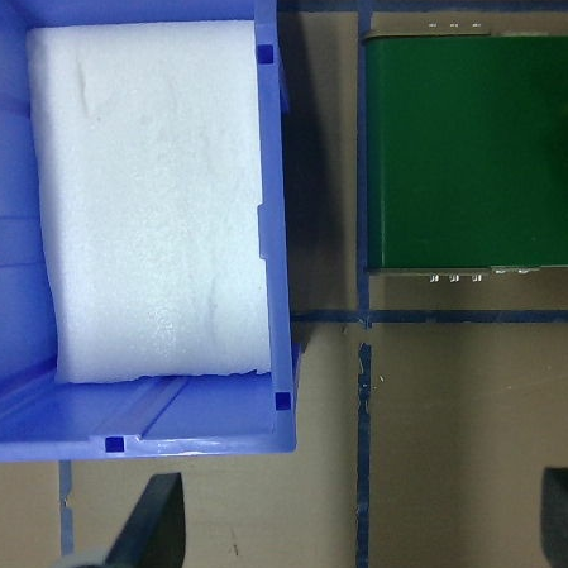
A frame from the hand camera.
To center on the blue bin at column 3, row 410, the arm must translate left.
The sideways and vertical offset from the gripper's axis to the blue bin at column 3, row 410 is 8in left and 2in down.
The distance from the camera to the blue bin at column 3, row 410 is 15in.
